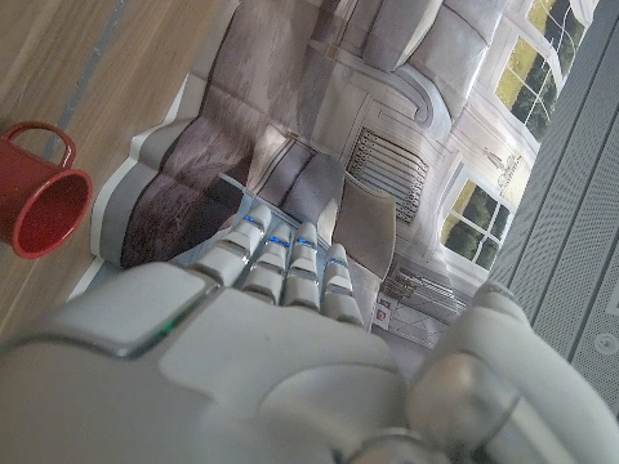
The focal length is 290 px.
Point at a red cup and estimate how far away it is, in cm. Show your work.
Position in the image: (16, 193)
Edge pixels: (16, 125), (16, 253)
Size in the image = 253 − 125 = 128 px
Actual size ≈ 11.8 cm
Distance from the camera = focal length × actual size ÷ size in the image = 290 × 11.8 ÷ 128 = 26.7 cm
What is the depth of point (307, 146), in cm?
67.8
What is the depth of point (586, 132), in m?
1.494
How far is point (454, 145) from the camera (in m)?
0.692
